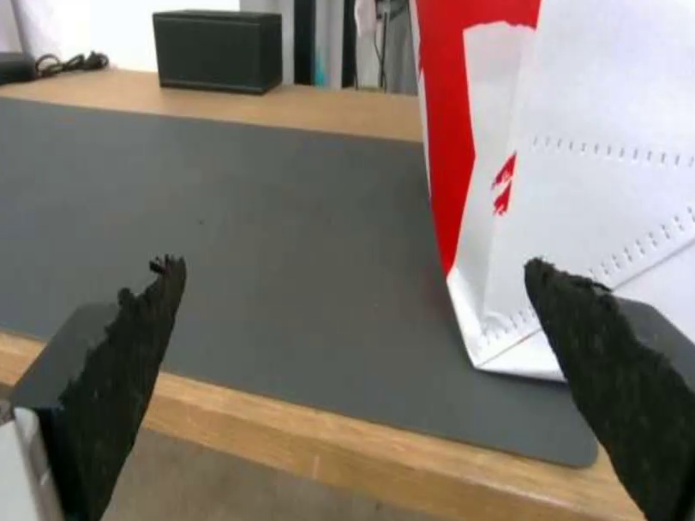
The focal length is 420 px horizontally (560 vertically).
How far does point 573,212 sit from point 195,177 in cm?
34.8

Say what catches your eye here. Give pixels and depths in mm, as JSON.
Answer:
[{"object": "tabletop", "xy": [358, 456], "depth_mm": 209}]

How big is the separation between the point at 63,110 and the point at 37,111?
3.3 centimetres

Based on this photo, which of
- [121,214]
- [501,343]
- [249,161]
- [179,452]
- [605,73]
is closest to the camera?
[605,73]

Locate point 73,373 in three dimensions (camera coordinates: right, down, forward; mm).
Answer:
(-52, 16, 76)

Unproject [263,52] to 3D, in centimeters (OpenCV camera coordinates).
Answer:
(-14.8, -27.3, 73.5)

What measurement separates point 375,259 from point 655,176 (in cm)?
18.3

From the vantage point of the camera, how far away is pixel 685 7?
170 mm

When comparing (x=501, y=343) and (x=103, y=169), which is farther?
(x=103, y=169)

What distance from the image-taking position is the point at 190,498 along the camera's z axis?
44.66 inches

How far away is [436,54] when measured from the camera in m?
0.232

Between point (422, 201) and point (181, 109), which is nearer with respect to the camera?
point (422, 201)

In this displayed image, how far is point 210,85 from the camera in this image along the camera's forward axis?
75.0 cm

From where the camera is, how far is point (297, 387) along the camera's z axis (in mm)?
230

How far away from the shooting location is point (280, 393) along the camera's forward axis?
226 millimetres

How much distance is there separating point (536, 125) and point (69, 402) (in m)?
0.195

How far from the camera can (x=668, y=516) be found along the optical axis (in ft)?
0.280

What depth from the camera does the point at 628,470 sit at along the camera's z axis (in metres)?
0.094
